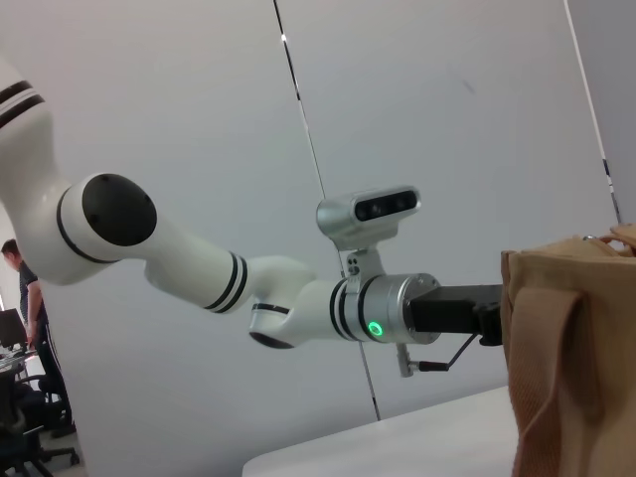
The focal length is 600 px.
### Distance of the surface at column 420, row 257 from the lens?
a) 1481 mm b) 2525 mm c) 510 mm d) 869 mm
d

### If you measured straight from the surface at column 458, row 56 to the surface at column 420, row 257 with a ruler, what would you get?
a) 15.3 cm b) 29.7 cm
b

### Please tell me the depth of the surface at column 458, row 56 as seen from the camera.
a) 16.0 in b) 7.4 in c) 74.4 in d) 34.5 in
d

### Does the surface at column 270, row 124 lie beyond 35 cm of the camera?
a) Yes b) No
a

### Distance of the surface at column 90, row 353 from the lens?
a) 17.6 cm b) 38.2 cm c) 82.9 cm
c

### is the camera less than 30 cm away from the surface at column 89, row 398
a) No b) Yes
a

